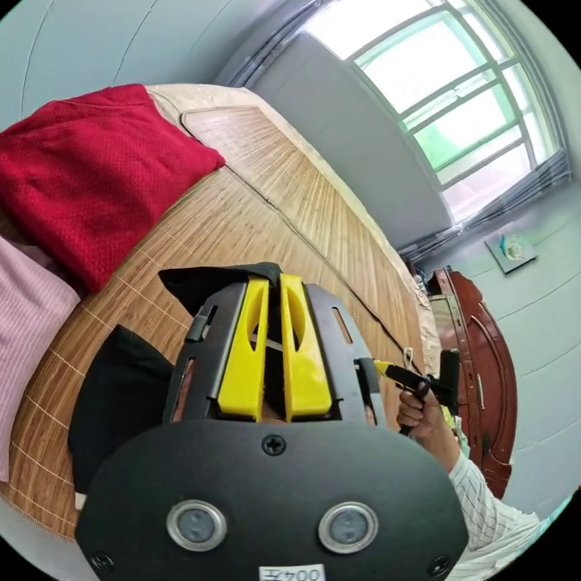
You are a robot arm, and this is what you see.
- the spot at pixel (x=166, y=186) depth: 27.1 cm.
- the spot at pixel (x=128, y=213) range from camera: 21.8 cm.
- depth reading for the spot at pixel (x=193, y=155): 33.5 cm.
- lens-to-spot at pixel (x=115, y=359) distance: 18.6 cm.
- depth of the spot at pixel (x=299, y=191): 73.7 cm.
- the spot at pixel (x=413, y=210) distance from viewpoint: 205.1 cm.
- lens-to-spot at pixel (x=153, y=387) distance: 20.3 cm.
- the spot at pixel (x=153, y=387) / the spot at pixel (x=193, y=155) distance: 40.8 cm.
